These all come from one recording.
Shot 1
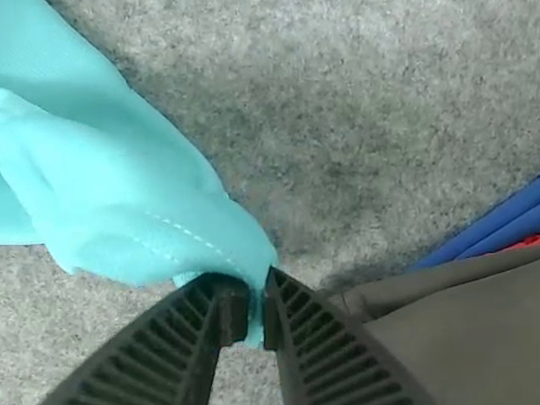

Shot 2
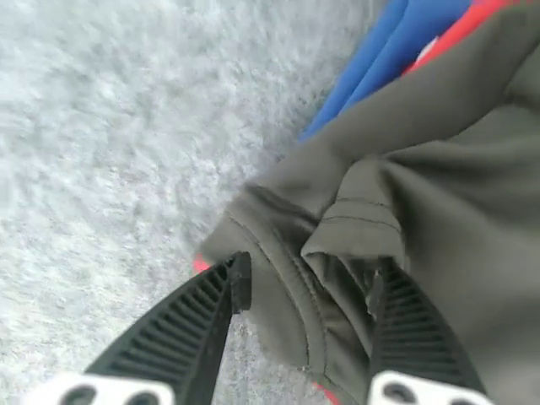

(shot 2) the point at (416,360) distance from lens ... 3 inches
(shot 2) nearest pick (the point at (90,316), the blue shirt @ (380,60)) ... the blue shirt @ (380,60)
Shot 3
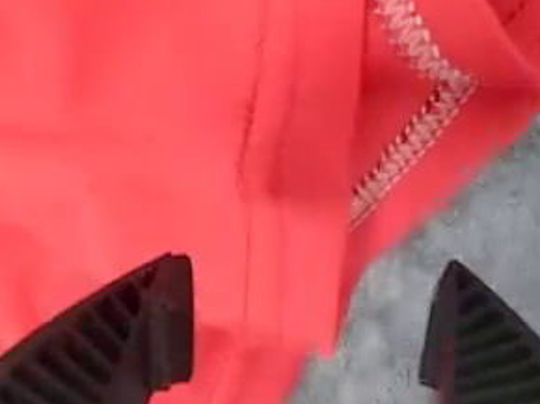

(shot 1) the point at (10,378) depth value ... 10 inches
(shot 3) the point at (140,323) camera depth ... 5 inches
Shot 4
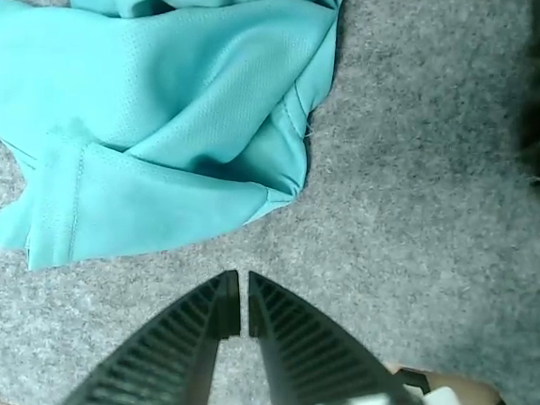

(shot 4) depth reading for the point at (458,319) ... 8 inches
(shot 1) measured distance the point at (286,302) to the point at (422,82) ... 6 inches
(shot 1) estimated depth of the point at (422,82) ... 10 inches
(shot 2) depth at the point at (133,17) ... 7 inches
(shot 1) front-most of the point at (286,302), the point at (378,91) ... the point at (286,302)
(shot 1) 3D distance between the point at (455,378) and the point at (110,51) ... 8 inches
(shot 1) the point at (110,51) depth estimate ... 9 inches
